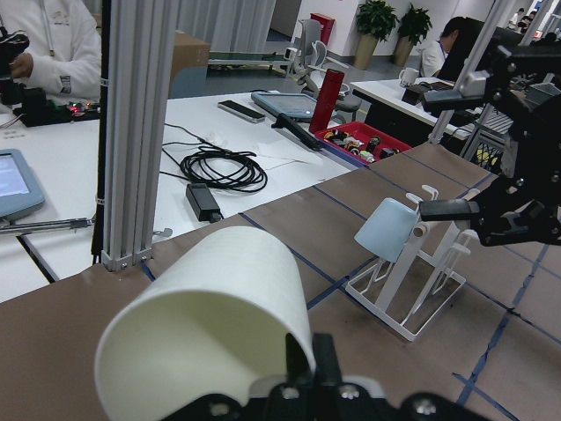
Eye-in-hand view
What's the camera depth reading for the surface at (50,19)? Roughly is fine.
1.29 m.
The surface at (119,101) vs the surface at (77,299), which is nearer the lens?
The surface at (119,101).
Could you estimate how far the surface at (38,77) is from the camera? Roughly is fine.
1.18 m.
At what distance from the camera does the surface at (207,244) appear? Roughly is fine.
0.18 m.
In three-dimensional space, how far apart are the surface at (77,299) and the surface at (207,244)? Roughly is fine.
0.43 m.
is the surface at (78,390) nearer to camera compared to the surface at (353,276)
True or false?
True.
